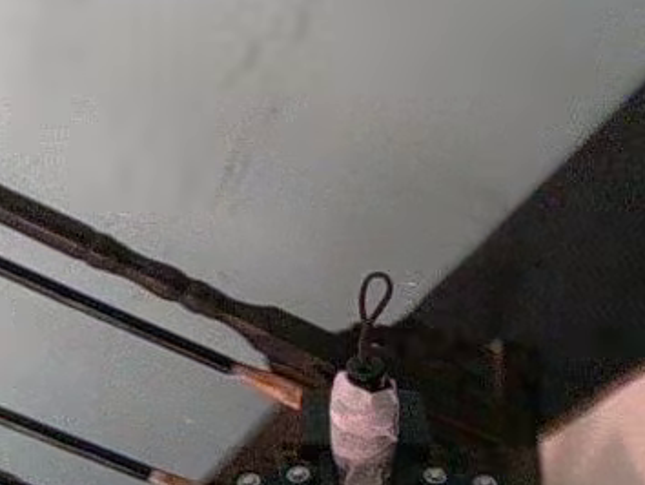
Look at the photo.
- Guess how far pixel 505,15 is from the lens. Measure in cm. Round it. Use a full sentence.
- In this image, the depth of pixel 505,15 is roughly 35 cm.
- Find the depth of pixel 387,10. Measure in cm. Round it. Tell me briefly.
- The z-distance from the camera to pixel 387,10 is 36 cm.
- Find the depth of pixel 126,436. Measure in cm. Round it. Tell me briefly.
- The camera's distance to pixel 126,436 comes out to 74 cm.
- How far is pixel 358,90 from me, looking through this camera (cm)? Round it. Tell me briefly.
- Pixel 358,90 sits 40 cm from the camera.
